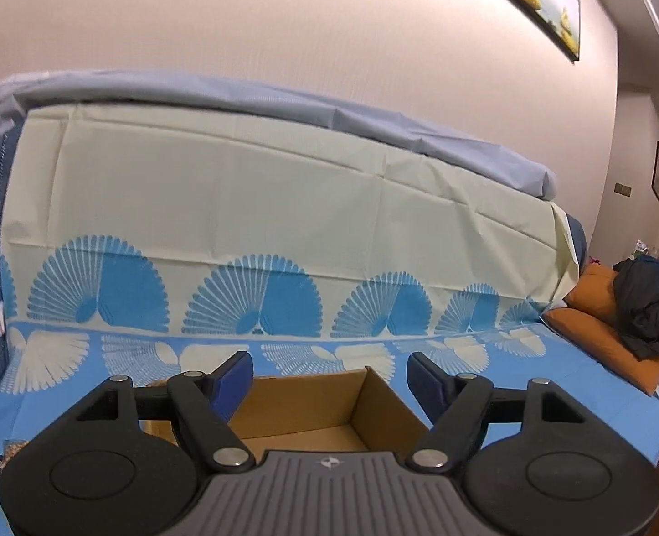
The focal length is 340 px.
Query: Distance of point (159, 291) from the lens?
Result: 53.2 cm
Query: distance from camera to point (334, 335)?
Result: 71.0 cm
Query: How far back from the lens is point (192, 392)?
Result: 8.5 cm
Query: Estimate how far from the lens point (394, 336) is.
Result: 77.7 cm
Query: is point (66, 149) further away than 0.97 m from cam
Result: no
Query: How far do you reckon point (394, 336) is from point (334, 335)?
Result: 15.8 cm
